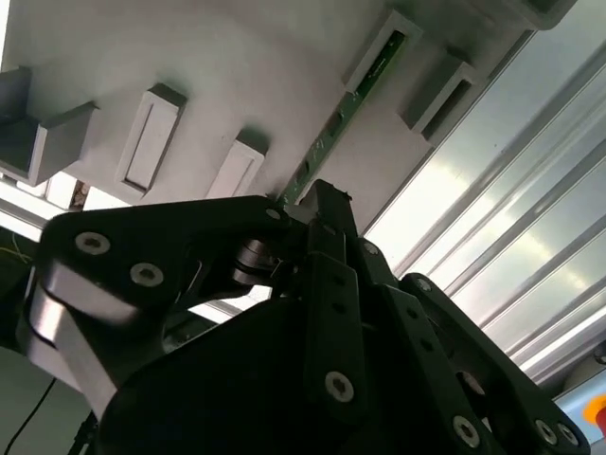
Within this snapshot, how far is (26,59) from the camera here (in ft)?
0.599

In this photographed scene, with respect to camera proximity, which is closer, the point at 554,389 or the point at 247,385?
the point at 247,385

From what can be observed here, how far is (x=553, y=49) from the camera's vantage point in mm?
177

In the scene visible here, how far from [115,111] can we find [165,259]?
0.148 metres

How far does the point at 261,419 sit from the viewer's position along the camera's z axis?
62mm

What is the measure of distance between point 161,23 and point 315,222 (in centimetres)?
12.3

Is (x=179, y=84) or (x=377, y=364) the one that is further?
(x=179, y=84)

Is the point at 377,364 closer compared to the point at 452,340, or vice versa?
the point at 377,364

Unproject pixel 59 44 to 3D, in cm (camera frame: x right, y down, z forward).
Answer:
(-11.6, -8.6, 17.8)

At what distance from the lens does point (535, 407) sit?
0.087m

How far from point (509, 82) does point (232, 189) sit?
0.151 m

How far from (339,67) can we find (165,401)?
0.163 m

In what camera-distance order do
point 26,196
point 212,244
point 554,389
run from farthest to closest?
point 554,389
point 26,196
point 212,244

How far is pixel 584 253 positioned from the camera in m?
0.235

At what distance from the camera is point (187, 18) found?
0.556ft

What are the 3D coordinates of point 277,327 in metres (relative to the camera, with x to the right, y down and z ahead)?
(-0.005, 0.022, 0.082)

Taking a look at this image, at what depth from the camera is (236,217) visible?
106mm

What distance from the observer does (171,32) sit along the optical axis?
0.173m

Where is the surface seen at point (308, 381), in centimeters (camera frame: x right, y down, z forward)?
(0.1, 2.6, 6.3)

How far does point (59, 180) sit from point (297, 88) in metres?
0.156

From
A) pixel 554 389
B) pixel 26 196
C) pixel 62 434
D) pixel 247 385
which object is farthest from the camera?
pixel 62 434

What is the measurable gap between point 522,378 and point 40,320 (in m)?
0.114

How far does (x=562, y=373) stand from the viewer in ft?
0.945
